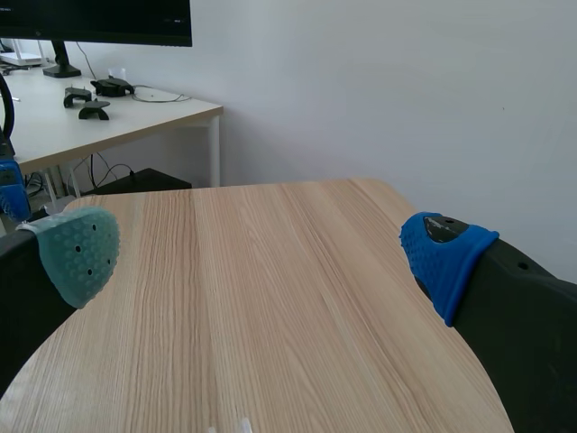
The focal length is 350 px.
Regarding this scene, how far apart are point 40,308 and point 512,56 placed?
0.858 meters

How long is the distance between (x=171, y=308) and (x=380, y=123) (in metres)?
0.681

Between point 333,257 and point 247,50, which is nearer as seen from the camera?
point 333,257

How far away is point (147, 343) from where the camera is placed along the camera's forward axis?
36.8 centimetres

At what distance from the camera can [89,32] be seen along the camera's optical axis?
0.819 m

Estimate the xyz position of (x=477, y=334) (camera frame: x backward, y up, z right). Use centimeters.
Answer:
(-8.6, -2.9, 4.5)

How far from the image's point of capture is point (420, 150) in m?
0.862

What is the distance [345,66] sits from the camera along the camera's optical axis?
2.829 ft

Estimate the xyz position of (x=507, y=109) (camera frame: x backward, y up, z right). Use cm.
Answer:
(-73.6, 22.2, 44.9)

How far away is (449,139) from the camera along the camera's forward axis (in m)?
0.818

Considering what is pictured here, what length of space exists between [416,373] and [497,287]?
335mm

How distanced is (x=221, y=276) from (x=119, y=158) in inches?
37.76

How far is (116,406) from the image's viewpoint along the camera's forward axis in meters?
0.310

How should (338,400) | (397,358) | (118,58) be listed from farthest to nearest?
(118,58) > (397,358) > (338,400)

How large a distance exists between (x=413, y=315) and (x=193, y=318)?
264 millimetres

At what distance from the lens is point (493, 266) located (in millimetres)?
80

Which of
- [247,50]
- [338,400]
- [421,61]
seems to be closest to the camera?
[338,400]

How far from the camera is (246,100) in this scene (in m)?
1.038

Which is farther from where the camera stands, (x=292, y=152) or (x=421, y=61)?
(x=292, y=152)

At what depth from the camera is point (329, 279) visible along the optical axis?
1.558ft

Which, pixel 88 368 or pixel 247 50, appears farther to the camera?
pixel 247 50

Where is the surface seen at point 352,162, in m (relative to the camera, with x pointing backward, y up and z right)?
(-0.964, 0.142, 0.157)

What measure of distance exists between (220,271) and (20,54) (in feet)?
4.675
